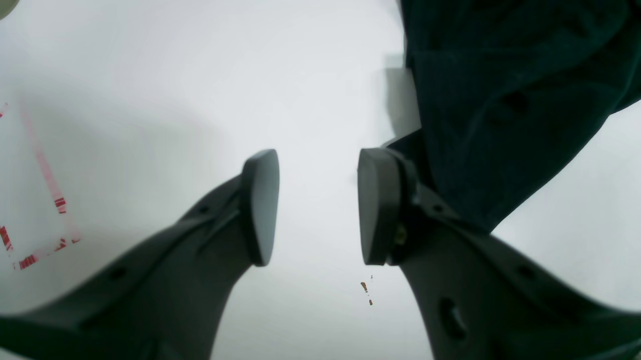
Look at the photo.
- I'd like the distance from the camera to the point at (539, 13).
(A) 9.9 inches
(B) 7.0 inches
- (A)
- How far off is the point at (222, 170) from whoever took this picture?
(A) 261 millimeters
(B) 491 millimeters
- (A)
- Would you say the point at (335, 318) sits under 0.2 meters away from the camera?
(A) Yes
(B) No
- (B)
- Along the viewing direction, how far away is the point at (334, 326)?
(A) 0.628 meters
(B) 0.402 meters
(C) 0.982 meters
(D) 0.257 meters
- (D)
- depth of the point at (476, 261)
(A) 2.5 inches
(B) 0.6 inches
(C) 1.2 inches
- (A)
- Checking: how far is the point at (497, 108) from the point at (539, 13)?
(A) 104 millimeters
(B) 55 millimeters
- (A)
